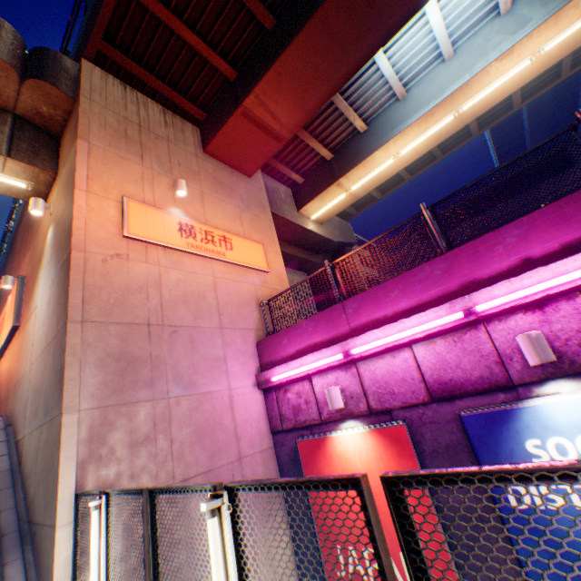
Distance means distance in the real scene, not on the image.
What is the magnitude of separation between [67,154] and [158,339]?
5.51 meters

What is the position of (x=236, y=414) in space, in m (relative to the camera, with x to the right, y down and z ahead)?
(-1.25, 2.87, 6.73)

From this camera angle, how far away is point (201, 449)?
582 cm

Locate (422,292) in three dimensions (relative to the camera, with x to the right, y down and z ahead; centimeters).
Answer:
(242, 4, 532)

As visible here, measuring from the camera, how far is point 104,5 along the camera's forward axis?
7.23 m

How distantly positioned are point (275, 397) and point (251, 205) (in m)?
6.88

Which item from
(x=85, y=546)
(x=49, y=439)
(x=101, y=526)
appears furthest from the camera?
(x=49, y=439)

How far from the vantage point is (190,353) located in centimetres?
652

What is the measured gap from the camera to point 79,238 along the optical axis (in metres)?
5.80

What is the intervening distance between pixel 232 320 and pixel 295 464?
376cm

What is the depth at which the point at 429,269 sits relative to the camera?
5.29 metres

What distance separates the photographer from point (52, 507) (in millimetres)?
4254

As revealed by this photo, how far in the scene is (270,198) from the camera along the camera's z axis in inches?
506

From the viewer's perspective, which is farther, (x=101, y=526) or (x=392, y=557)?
(x=392, y=557)

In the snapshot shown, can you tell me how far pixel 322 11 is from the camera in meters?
7.12

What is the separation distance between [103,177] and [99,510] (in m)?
6.54

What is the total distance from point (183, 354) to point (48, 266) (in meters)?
4.13

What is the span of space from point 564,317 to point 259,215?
907 cm

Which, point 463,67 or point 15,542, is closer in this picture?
point 15,542

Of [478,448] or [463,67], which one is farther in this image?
[463,67]

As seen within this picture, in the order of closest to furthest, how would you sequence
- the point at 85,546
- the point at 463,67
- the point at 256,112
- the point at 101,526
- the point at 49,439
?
the point at 101,526 < the point at 85,546 < the point at 49,439 < the point at 256,112 < the point at 463,67

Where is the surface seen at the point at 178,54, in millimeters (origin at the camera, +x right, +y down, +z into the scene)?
(-3362, -7091, 8711)

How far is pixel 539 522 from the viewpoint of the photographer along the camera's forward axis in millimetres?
3809
